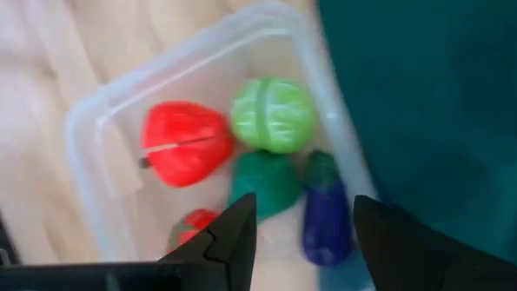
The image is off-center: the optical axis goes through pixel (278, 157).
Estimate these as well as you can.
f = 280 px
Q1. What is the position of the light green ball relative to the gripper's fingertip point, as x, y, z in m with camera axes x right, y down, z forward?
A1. (-0.013, -0.044, 0.056)

